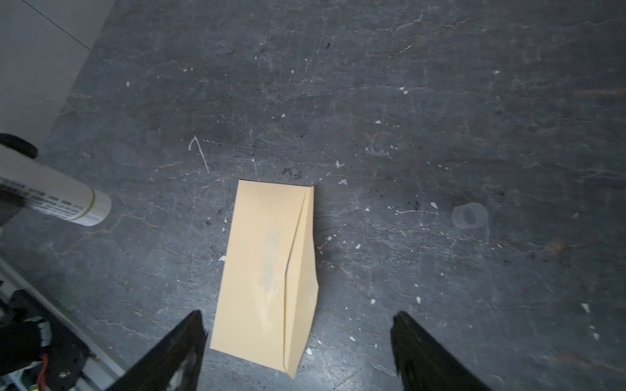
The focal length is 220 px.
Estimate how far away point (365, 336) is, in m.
0.258
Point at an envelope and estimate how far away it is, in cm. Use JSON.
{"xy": [268, 289], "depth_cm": 29.2}
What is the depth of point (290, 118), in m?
0.330
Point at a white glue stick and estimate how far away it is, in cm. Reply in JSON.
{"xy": [53, 193], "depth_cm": 13.0}
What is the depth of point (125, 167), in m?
0.390
